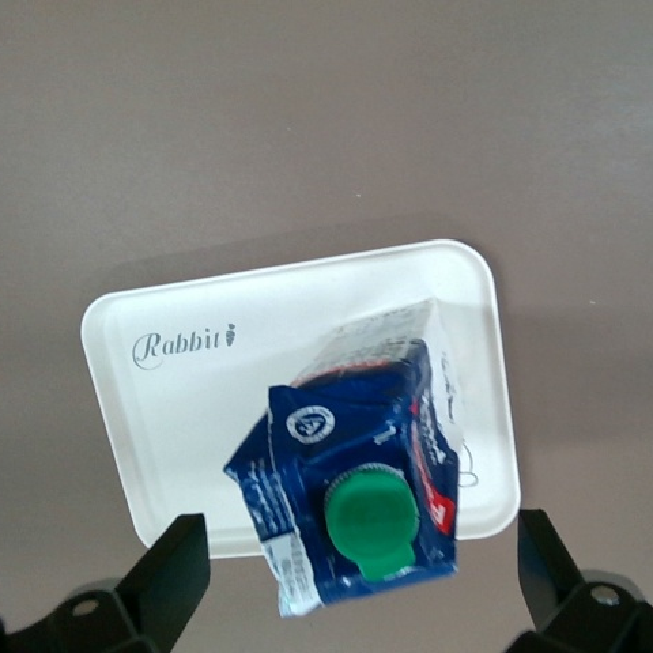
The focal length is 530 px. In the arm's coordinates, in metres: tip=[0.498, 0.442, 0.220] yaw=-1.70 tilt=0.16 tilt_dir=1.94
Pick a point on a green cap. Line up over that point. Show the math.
Green cap: at (369, 523)
Spot straight below the gripper: (370, 499)
Error right in the image ≈ 0.000 m
Error up in the image ≈ -0.008 m
Image right, in the arm's axes = (cos(yaw), sin(yaw)) = (cos(-1.70), sin(-1.70)) = (-0.129, -0.992)
Image up, in the arm's axes = (-sin(yaw), cos(yaw)) = (0.992, -0.129)
Move = error right × image right + error up × image up = 0.000 × (-0.129, -0.992) + (-0.008) × (0.992, -0.129) = (-0.008, 0.001) m
New position = tip + move = (0.498, 0.442) + (-0.008, 0.001) = (0.490, 0.443) m
Length of the move = √((-0.008)² + 0.001²) = 0.008 m
Lined up before moving (within 0.02 m)? 0.008 < 0.02, so yes
